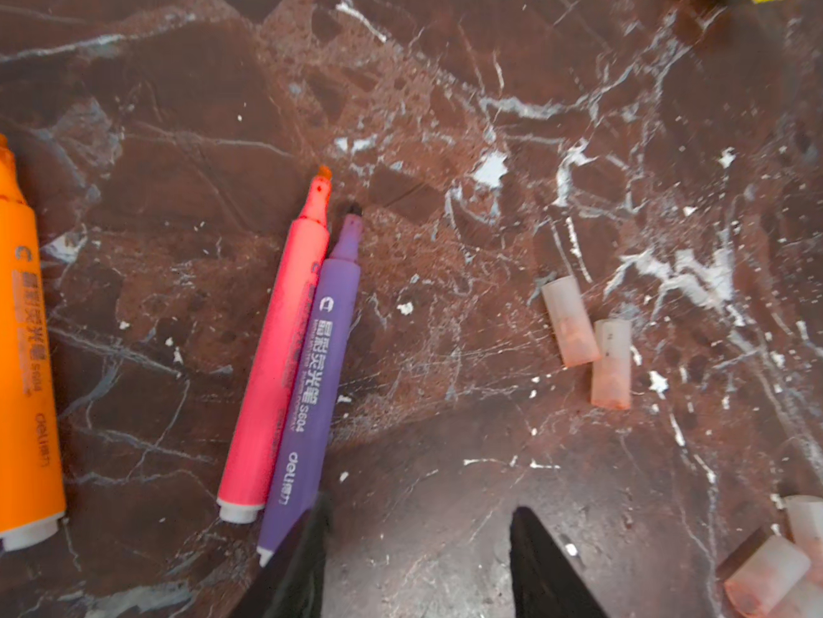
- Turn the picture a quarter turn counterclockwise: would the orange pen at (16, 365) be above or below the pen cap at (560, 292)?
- below
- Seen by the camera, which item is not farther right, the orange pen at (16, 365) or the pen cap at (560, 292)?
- the orange pen
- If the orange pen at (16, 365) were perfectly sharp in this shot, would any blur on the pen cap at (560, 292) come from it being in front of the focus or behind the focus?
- behind the focus
